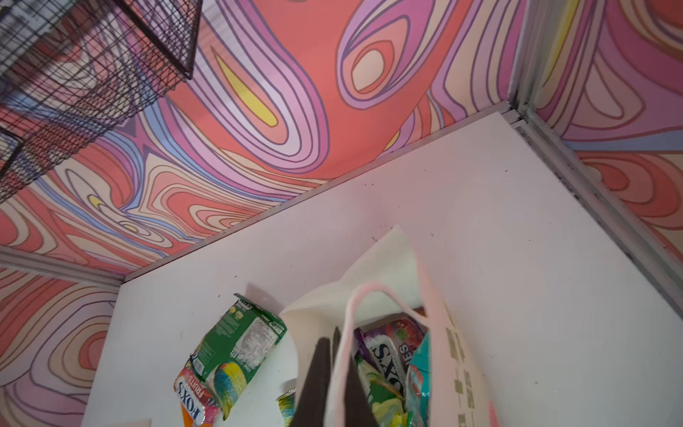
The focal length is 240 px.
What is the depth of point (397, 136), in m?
0.53
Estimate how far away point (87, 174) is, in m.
0.49
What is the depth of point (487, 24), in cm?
37.9
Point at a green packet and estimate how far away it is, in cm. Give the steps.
Position in the image: (233, 349)
Opposite edges: (204, 335), (256, 371)
Apparent size = √((256 − 204)² + (371 − 335)²) = 63 px
Physical size ≈ 12.4 cm
Distance from the camera = focal length × physical size ÷ apparent size = 240 × 12.4 ÷ 63 = 47.2 cm
